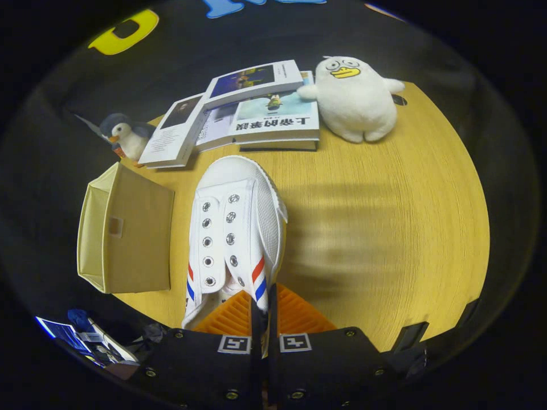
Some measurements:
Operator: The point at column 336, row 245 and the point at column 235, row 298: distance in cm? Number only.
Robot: 21.7
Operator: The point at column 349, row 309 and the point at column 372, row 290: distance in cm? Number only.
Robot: 5.2
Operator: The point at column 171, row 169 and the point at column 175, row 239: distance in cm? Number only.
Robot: 21.6
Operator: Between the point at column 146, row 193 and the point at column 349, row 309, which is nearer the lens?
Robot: point at column 349, row 309
